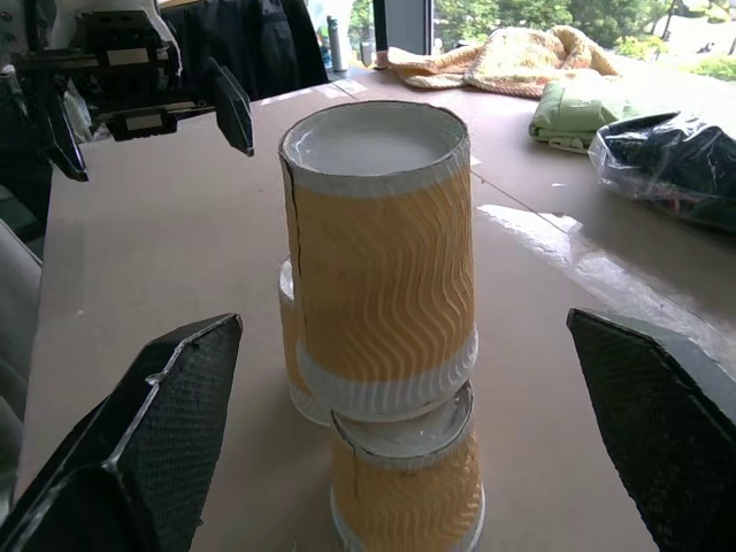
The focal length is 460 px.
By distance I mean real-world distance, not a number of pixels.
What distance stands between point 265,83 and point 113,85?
2.664ft

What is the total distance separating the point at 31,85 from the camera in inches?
8.56

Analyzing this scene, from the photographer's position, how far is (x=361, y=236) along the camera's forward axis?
0.387 feet

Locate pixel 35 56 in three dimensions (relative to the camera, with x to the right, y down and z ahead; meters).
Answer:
(-0.163, -0.110, 0.222)

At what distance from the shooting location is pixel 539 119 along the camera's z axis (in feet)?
1.521

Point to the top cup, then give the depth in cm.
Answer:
(380,252), 12.0 cm

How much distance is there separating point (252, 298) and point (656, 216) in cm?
33.3

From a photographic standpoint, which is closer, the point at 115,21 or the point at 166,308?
the point at 115,21

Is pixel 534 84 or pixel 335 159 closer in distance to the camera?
pixel 335 159

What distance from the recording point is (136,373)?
0.229 feet

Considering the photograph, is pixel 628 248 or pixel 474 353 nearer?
pixel 474 353

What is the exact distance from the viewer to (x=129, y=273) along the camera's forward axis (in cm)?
37.8

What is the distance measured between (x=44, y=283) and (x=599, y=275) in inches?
17.30

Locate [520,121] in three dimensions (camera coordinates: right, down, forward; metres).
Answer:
(0.186, -0.184, 0.529)

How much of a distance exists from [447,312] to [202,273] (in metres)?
0.287

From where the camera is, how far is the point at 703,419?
6.2cm

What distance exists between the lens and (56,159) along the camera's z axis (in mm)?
199

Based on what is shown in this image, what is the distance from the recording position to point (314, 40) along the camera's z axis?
95.1cm
